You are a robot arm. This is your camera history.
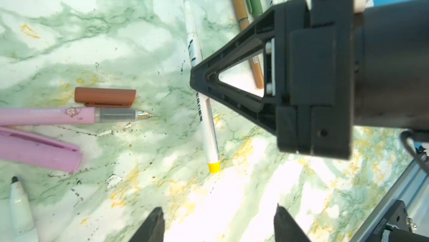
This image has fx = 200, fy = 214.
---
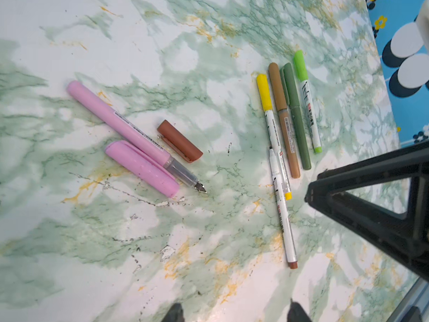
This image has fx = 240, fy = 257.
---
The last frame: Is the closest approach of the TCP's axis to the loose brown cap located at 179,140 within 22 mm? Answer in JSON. {"value": false}
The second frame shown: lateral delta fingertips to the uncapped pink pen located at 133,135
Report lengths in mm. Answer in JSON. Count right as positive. {"right_mm": -74}
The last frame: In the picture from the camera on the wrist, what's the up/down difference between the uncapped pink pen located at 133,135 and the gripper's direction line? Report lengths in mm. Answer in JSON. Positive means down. {"down_mm": -34}
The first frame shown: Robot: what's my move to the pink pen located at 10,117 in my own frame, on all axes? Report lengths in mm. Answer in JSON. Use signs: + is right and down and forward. {"right_mm": -131, "down_mm": -21, "forward_mm": 51}
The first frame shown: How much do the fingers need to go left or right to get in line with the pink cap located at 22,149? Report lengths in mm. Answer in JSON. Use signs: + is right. {"right_mm": -123}
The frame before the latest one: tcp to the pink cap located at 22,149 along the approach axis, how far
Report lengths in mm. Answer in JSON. {"value_mm": 42}
